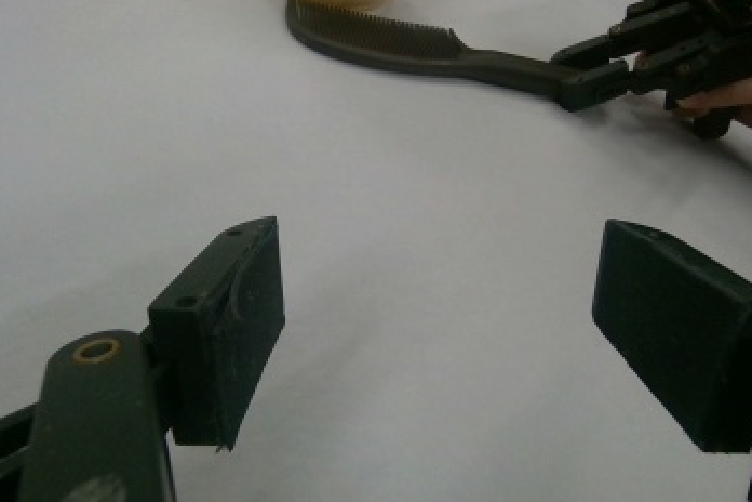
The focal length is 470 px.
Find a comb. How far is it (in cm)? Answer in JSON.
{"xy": [364, 40], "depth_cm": 25.9}
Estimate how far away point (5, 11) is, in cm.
19.1
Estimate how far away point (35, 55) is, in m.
0.184
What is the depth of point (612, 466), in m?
0.170
